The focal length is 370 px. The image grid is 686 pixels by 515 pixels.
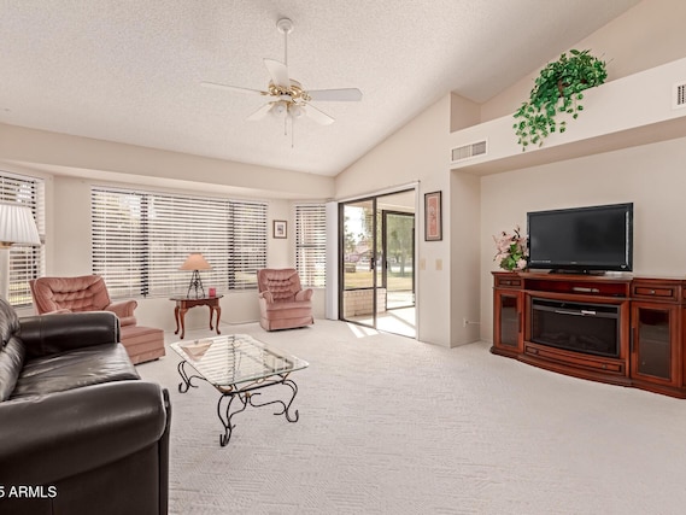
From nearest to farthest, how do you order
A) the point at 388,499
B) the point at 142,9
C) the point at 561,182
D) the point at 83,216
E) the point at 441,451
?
the point at 388,499 → the point at 441,451 → the point at 142,9 → the point at 561,182 → the point at 83,216

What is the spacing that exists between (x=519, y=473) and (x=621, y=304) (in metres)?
2.14

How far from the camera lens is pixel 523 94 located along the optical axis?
444 centimetres

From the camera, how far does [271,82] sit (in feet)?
8.85

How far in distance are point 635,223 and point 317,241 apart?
4.82 metres

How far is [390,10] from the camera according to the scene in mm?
3127

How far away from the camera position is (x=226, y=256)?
640cm

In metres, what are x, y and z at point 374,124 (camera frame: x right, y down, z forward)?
(0.44, -1.82, 5.00)

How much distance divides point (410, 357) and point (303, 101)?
115 inches

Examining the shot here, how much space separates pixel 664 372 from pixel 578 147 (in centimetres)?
219

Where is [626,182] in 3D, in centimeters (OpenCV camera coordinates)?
(288, -76, 359)

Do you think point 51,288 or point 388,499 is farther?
point 51,288

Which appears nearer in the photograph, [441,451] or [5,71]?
[441,451]

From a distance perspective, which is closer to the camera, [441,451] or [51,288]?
[441,451]

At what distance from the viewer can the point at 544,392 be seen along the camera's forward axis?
310cm

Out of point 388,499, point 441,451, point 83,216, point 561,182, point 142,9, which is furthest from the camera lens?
point 83,216

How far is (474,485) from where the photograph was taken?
6.23 ft

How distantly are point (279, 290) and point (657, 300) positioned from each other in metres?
4.89

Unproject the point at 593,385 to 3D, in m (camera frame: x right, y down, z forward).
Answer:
(2.31, 1.17, 3.27)

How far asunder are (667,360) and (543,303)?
3.57 feet

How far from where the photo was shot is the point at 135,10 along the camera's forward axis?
9.38ft

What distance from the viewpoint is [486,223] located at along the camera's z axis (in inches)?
192

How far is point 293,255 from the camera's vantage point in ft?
22.9
